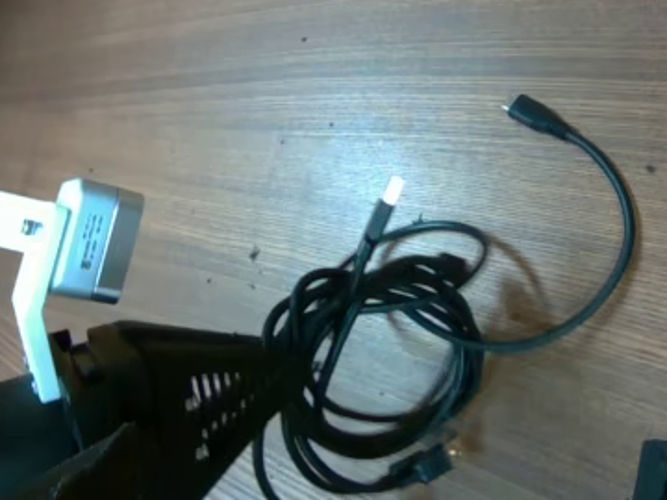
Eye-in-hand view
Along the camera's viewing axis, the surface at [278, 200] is 0.465 m out.
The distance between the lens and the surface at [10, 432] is 0.216 m.
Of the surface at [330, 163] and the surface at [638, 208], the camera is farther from the surface at [330, 163].
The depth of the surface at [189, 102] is 0.554 m.
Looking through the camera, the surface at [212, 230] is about 0.502 m away.
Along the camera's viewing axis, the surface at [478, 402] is 0.339 m out.
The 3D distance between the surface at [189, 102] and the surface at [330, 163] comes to 0.183 m.
